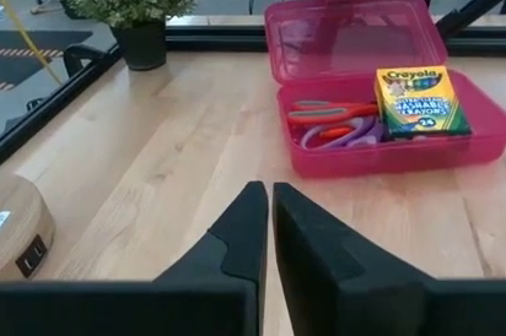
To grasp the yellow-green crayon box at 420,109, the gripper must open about 0.075 m.
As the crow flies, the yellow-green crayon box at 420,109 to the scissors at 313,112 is 0.106 m.
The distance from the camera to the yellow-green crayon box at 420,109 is 0.388 m.
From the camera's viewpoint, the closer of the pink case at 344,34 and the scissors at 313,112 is the scissors.
